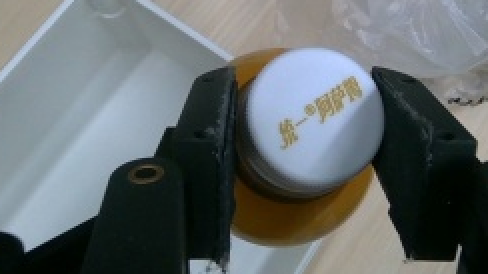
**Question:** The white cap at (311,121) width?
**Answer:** Roughly 30 millimetres.

